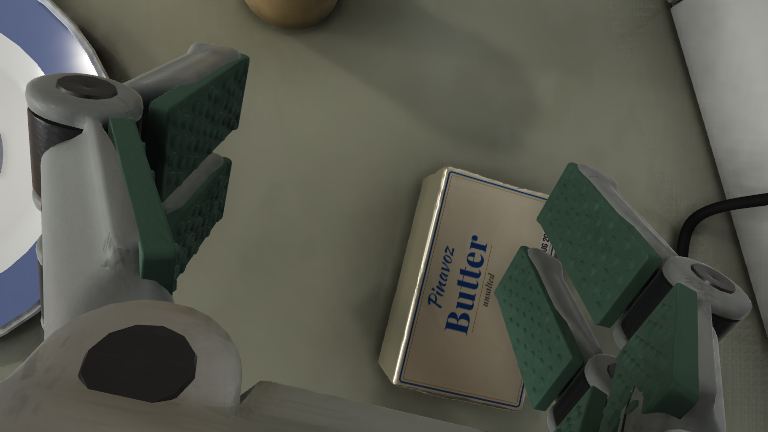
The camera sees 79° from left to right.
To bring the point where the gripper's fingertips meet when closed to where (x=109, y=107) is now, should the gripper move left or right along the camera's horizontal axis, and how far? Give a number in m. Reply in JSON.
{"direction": "left", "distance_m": 0.043}

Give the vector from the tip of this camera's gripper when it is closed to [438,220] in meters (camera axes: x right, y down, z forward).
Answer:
(0.023, 0.005, 0.076)

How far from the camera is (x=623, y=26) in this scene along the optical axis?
10.78 inches

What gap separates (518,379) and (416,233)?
8.1 centimetres

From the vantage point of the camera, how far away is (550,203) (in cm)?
13.4

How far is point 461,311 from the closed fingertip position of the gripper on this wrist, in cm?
9.4

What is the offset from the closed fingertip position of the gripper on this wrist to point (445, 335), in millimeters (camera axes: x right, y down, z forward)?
(26, 55, 73)

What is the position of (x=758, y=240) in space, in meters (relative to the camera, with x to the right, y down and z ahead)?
(0.211, 0.014, 0.262)

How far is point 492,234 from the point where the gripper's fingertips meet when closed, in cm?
9.4

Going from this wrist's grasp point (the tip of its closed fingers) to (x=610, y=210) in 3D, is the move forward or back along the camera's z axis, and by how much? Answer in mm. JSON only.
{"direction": "back", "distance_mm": 22}

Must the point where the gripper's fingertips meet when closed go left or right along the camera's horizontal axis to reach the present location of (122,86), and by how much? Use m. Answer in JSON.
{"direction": "left", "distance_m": 0.045}

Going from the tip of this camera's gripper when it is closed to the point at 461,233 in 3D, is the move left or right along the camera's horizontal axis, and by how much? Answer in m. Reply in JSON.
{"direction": "right", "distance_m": 0.033}

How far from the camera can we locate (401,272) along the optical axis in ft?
0.777

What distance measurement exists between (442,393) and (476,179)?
9.5 cm

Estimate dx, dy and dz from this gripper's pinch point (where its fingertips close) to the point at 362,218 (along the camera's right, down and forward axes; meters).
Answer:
(-0.012, 0.005, 0.111)

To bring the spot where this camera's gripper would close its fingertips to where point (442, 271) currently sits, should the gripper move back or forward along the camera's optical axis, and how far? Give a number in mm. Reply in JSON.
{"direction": "forward", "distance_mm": 75}

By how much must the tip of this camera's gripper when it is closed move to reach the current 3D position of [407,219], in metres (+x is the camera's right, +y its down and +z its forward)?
(0.011, 0.005, 0.115)

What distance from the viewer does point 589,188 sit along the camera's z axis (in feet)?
0.387

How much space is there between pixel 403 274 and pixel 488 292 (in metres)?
0.044

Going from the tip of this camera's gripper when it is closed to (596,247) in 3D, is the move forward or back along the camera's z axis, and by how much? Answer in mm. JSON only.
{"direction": "back", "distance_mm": 20}
